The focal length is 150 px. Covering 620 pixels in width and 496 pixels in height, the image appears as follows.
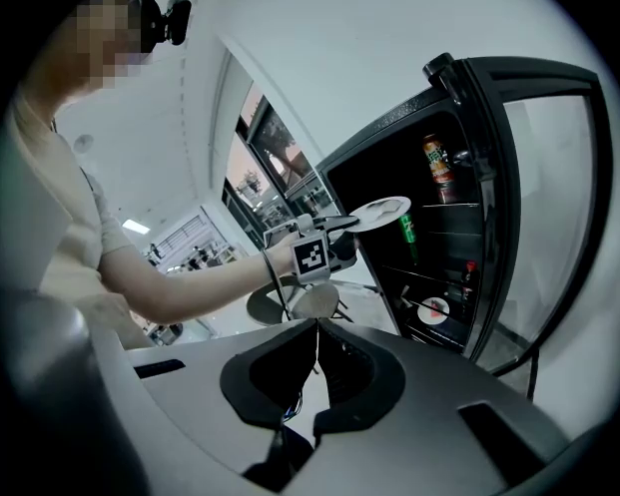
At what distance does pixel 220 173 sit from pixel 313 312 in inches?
114.95

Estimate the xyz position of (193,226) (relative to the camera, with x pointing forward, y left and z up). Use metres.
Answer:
(4.166, 3.745, 0.690)

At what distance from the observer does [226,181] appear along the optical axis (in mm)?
2605

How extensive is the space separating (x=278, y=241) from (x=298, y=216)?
5.020 ft

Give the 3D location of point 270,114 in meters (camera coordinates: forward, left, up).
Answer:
(1.062, 0.370, 1.188)

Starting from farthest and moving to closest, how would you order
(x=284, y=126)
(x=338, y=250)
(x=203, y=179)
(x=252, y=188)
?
1. (x=203, y=179)
2. (x=252, y=188)
3. (x=284, y=126)
4. (x=338, y=250)

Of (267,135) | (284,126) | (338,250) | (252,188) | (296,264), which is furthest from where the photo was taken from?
(252,188)

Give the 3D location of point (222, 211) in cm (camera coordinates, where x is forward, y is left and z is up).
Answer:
(356.9, 228.2, 94.9)

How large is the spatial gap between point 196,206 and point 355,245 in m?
5.090

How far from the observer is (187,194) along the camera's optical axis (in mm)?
3310

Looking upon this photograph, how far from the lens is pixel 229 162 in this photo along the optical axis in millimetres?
2027

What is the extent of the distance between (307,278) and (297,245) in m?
0.053

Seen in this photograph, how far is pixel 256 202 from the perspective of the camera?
2.387 m

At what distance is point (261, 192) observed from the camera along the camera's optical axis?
6.683 feet

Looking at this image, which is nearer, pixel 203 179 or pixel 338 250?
pixel 338 250

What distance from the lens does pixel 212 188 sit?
11.137ft

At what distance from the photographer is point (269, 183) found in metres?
1.681

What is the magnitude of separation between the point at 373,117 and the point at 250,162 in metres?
1.704

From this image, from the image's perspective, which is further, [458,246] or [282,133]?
[282,133]

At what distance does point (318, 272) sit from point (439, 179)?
0.348 meters

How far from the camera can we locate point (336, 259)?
24.4 cm

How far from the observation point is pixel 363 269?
1151mm

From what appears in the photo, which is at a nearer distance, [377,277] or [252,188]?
[377,277]
